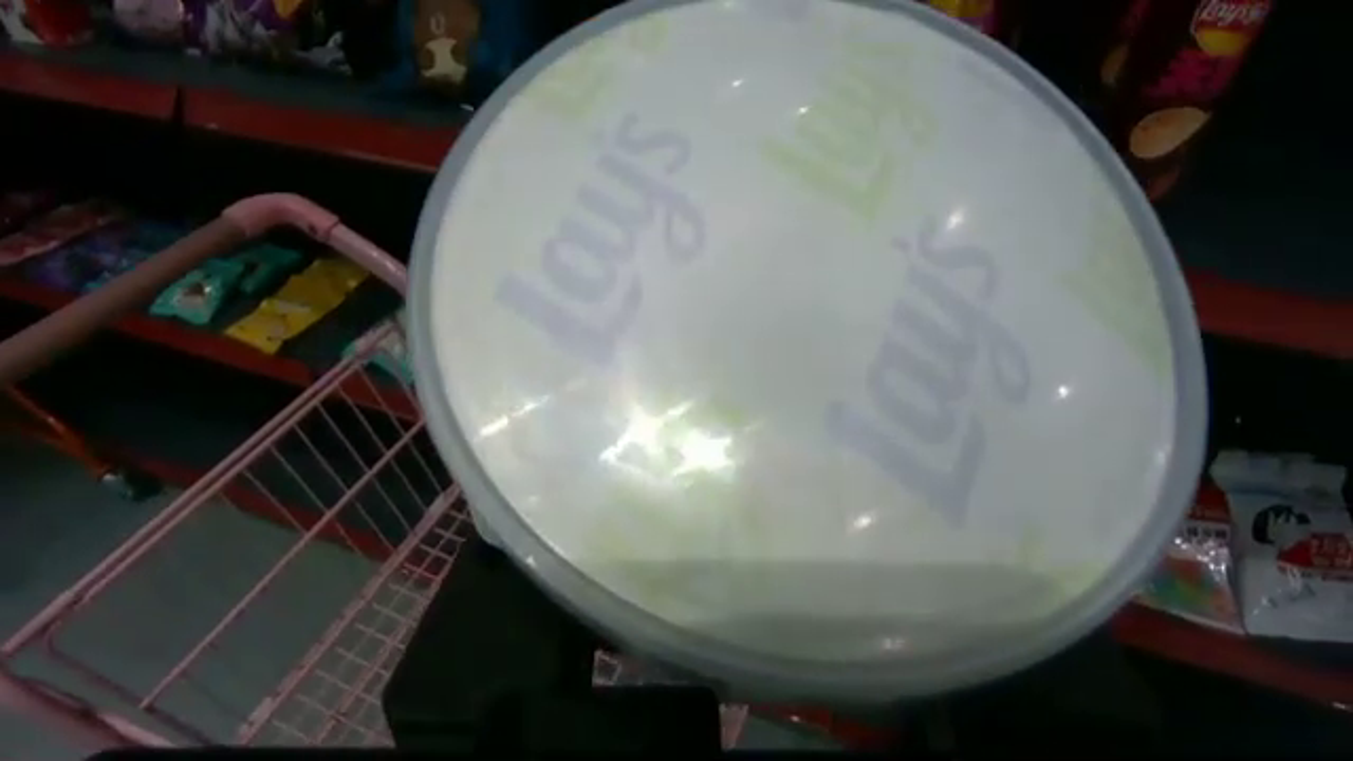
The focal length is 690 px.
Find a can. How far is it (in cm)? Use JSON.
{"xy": [1172, 60], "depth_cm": 45.9}
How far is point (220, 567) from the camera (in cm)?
131.5
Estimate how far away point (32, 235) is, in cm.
119.3
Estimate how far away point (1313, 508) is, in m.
0.795
